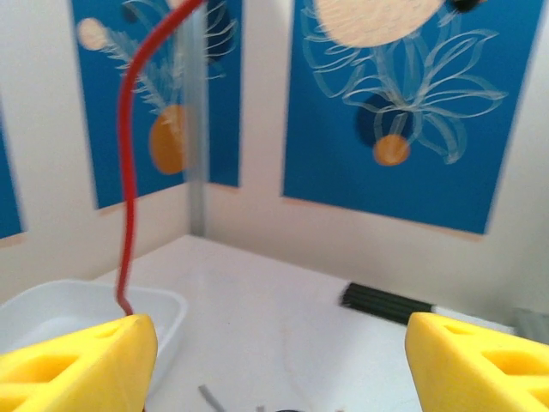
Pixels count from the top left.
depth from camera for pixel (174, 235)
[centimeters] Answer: 85.0 centimeters
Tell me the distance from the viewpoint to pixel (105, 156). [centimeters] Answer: 63.6 centimeters
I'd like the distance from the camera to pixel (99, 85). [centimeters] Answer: 60.0 centimeters
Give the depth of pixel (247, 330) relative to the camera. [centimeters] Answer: 52.4 centimeters
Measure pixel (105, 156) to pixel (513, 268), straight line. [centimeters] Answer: 78.1 centimeters
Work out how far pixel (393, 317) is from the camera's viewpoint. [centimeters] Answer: 55.8 centimeters
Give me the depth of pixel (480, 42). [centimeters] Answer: 54.4 centimeters
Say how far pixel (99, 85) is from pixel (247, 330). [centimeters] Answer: 49.7 centimeters
